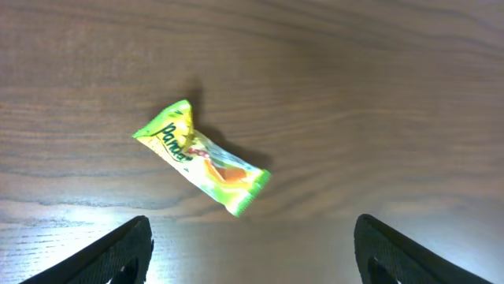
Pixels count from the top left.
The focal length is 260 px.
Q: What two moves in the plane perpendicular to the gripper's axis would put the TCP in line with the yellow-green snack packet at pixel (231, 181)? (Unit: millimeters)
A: 18 mm to the left; 65 mm down
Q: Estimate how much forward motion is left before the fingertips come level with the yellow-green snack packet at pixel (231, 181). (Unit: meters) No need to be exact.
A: 0.13 m
